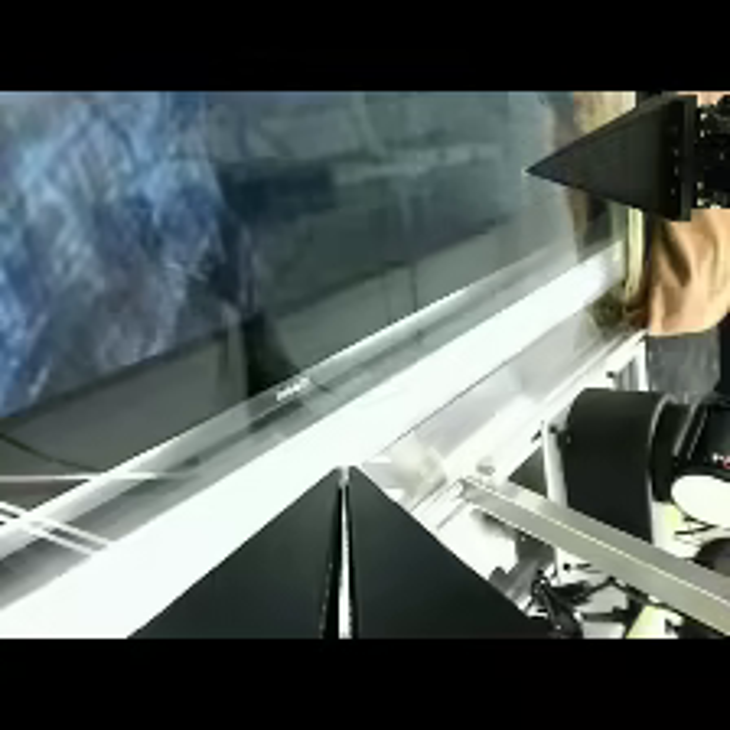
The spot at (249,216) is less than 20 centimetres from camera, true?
no
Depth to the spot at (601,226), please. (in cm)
72.2 centimetres
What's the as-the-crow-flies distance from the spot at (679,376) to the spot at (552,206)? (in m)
0.413 metres
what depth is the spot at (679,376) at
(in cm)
94.7 centimetres
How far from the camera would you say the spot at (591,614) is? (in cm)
66.5 centimetres
